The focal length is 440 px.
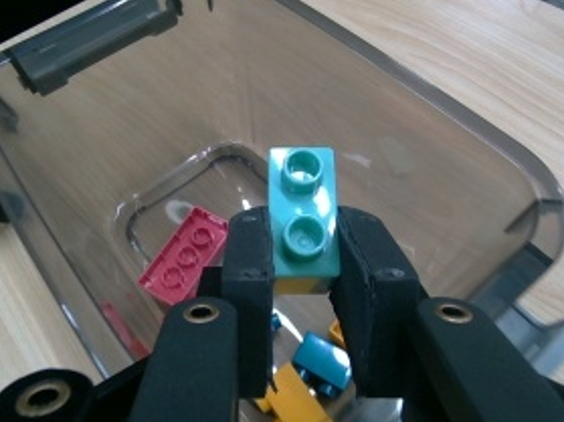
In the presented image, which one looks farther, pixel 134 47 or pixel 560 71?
pixel 560 71

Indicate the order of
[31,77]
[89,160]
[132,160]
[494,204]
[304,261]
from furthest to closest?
[132,160] > [89,160] > [31,77] > [494,204] > [304,261]

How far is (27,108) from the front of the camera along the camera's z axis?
0.757ft

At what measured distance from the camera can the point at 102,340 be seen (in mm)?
121

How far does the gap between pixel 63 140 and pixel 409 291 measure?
0.808 ft

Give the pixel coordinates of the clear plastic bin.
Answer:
(486, 148)

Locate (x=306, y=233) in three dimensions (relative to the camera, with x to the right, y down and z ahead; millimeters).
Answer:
(5, 5, 96)

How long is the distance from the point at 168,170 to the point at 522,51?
0.314m

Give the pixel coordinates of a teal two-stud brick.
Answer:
(304, 213)

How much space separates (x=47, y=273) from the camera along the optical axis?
147 millimetres

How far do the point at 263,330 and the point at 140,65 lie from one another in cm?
23.5

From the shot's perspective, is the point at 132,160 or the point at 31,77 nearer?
the point at 31,77

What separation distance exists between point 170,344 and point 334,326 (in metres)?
0.186

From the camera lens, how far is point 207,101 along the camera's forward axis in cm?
31.8

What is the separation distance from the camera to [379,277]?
2.98 inches

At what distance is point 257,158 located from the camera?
0.332 metres

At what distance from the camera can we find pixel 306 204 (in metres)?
0.102

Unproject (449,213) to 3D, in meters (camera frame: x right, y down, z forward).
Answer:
(0.080, 0.001, 0.212)

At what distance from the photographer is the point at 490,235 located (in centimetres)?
18.5
